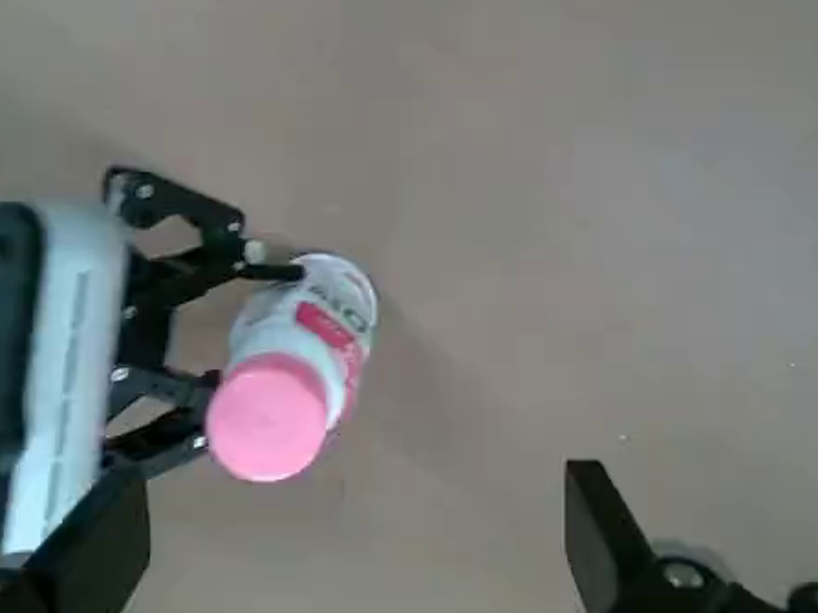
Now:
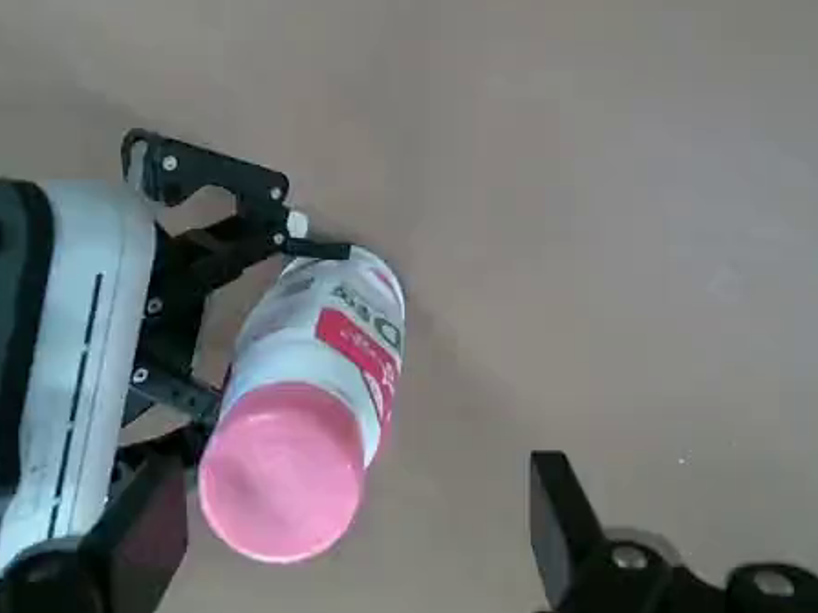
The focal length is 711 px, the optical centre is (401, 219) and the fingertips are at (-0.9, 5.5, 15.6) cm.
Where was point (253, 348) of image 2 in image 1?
[246, 330]
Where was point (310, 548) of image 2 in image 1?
[290, 467]
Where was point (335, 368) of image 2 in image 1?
[310, 344]
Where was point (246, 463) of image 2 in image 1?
[242, 407]
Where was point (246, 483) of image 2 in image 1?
[242, 421]
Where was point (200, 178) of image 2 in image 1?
[168, 207]
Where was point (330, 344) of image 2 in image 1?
[306, 327]
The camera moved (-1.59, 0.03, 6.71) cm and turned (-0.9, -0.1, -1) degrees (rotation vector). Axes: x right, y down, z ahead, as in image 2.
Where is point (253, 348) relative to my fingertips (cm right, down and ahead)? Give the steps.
In image 1: (246, 330)
Lens distortion: small
Without the rotation = (246, 330) rotated by (0.9, 0.1, 1) degrees = (246, 316)
Shift in y = 316 - 348 = -32 px
Pixels from centre = 316 - 219 = 97 px
Depth = (focal length * move down - pixels from centre * move ahead) / shift = (711 * 0.03 - 97 * 6.71) / (-32) = (21.33 - 650.87) / (-32) = -629.54 / (-32) = 19.7 cm
Right of the camera = (x - centre x) * depth / focal length = (253 - 401) * 19.7 / 711 = -4.1 cm
Down from the camera = (y - centre y) * depth / focal length = (348 - 219) * 19.7 / 711 = 3.6 cm
Offset = (right, down, depth) - fingertips = (-4.1, 3.6, 19.7) - (-0.9, 5.5, 15.6) = (-3.2, -1.9, 4.1) cm
Would the fingertips close on that exact spot? no
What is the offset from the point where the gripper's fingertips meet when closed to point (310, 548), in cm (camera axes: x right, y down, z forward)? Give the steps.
In image 1: (290, 467)
Lens distortion: small
Without the rotation = (290, 467) rotated by (0.9, 0.1, 1) degrees = (288, 453)
Shift in y = 453 - 548 = -95 px
Pixels from centre = 453 - 219 = 234 px
Depth = (focal length * move down - pixels from centre * move ahead) / shift = (711 * 0.03 - 234 * 6.71) / (-95) = (21.33 - 1570.14) / (-95) = -1548.81 / (-95) = 16.3 cm
Right of the camera = (x - centre x) * depth / focal length = (310 - 401) * 16.3 / 711 = -2.1 cm
Down from the camera = (y - centre y) * depth / focal length = (548 - 219) * 16.3 / 711 = 7.5 cm
Offset = (right, down, depth) - fingertips = (-2.1, 7.5, 16.3) - (-0.9, 5.5, 15.6) = (-1.2, 2.0, 0.7) cm
Would the fingertips close on that exact spot? no
